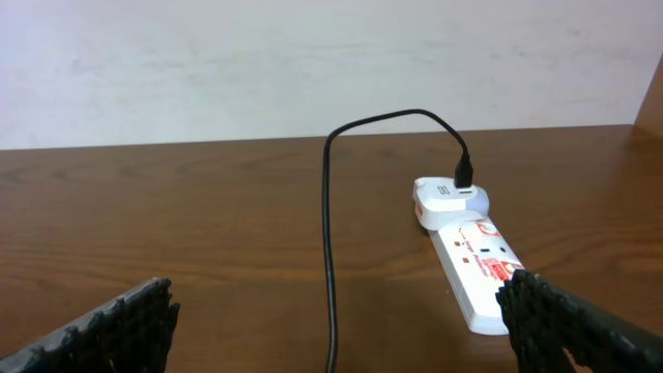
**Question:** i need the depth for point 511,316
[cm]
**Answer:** That's 8.8 cm.

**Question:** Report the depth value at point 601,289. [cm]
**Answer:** About 30.1 cm from the camera.

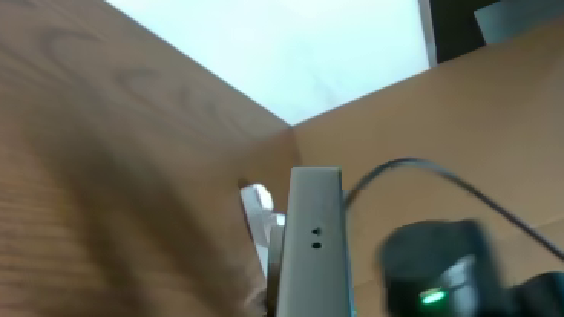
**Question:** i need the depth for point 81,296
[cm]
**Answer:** That's 39.4 cm.

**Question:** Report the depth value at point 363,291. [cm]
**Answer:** About 102.9 cm from the camera.

